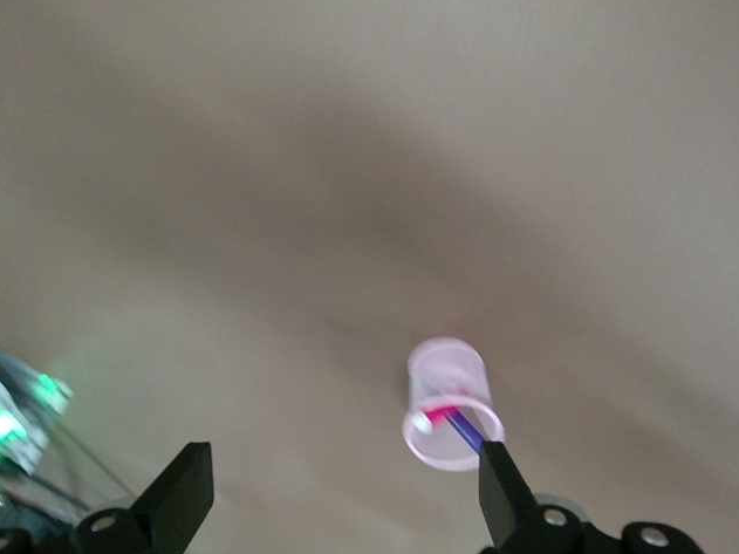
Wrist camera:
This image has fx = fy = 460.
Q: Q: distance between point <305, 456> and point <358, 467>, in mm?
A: Approximately 72 mm.
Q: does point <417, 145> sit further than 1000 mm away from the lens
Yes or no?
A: no
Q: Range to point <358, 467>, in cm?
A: I'd say 58.8 cm.
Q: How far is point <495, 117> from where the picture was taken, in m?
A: Looks like 0.383 m.
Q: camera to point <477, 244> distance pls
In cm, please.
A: It's about 43.6 cm away.
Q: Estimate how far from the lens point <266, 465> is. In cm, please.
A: Roughly 59.9 cm from the viewpoint.
